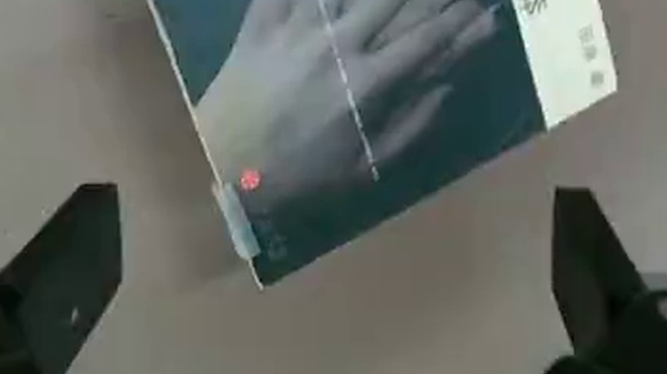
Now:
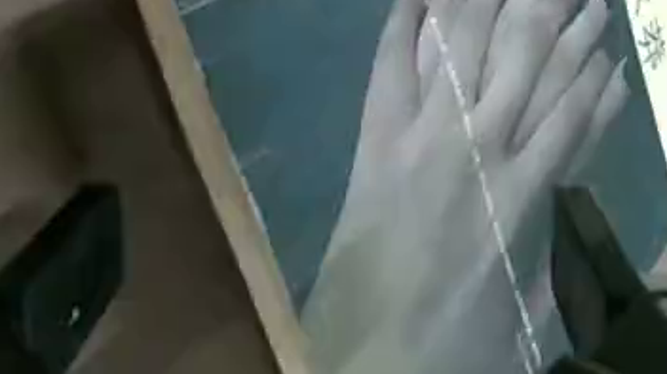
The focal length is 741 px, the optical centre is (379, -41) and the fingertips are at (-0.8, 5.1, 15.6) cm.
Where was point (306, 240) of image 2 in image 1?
[203, 70]
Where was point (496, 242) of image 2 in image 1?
[347, 101]
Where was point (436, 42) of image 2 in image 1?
out of view
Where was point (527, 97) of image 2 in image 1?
[387, 19]
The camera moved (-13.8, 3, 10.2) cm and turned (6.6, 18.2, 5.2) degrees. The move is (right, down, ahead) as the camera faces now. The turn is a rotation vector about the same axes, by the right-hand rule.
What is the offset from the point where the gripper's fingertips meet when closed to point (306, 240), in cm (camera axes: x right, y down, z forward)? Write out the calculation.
In image 1: (203, 70)
Lens distortion: small
With the camera's turn undone = (203, 70) rotated by (-6.6, -18.2, -5.2) degrees = (-68, 213)
Disparity in x = -68 − 306 = -374 px
Pixels from centre = -68 − 379 = -447 px
Depth = (focal length × move right − pixels from centre × move ahead) ÷ disparity = (741 × (-13.8) − (-447) × 10.2) ÷ (-374) = (-10225.8 − (-4559.4)) ÷ (-374) = -5666.4 ÷ (-374) = 15.2 cm
Right of the camera = (x − centre x) × depth ÷ focal length = (306 − 379) × 15.2 ÷ 741 = -1.5 cm
Down from the camera = (y − centre y) × depth ÷ focal length = (240 − (-41)) × 15.2 ÷ 741 = 5.8 cm
Offset = (right, down, depth) − fingertips = (-1.5, 5.8, 15.2) − (-0.8, 5.1, 15.6) = (-0.7, 0.7, -0.4) cm
If I closed now, would that point be between the fingertips? yes
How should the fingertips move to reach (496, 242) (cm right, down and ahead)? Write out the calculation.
In image 1: (347, 101)
Lens distortion: small
With the camera's turn undone = (347, 101) rotated by (-6.6, -18.2, -5.2) degrees = (114, 219)
Disparity in x = 114 − 496 = -382 px
Pixels from centre = 114 − 379 = -265 px
Depth = (focal length × move right − pixels from centre × move ahead) ÷ disparity = (741 × (-13.8) − (-265) × 10.2) ÷ (-382) = (-10225.8 − (-2703)) ÷ (-382) = -7522.8 ÷ (-382) = 19.7 cm
Right of the camera = (x − centre x) × depth ÷ focal length = (496 − 379) × 19.7 ÷ 741 = 3.1 cm
Down from the camera = (y − centre y) × depth ÷ focal length = (242 − (-41)) × 19.7 ÷ 741 = 7.5 cm
Offset = (right, down, depth) − fingertips = (3.1, 7.5, 19.7) − (-0.8, 5.1, 15.6) = (3.9, 2.4, 4.1) cm
If I closed now, would that point be between the fingertips? no
